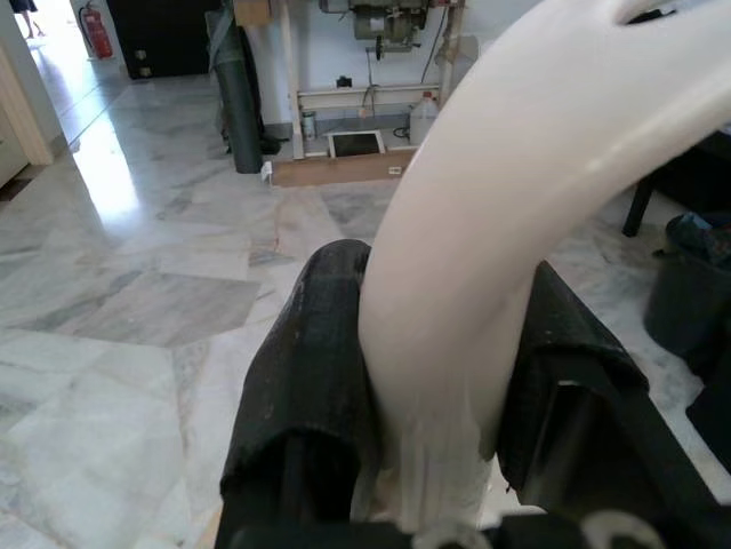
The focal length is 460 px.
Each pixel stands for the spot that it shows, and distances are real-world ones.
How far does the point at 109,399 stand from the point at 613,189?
1.164m

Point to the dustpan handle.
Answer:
[467,344]

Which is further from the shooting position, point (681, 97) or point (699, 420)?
point (699, 420)

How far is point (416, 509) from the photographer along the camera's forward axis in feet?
0.232

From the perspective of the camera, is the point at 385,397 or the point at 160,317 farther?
the point at 160,317

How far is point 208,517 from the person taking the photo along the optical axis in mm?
815

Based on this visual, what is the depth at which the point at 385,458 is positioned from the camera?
0.208ft

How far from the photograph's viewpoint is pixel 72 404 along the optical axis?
100.8cm

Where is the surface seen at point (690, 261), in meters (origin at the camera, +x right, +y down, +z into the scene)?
(0.713, -0.012, 1.010)

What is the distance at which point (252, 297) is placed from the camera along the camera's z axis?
4.240ft

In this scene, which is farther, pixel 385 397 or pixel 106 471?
pixel 106 471

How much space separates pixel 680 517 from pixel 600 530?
0.011 m

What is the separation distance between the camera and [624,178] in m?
0.069

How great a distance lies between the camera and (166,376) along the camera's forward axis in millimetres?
1064

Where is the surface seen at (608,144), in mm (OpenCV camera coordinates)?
(32, -16, 61)

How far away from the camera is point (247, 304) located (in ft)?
4.166

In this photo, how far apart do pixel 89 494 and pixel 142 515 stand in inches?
4.62

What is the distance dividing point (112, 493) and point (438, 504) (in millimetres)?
992
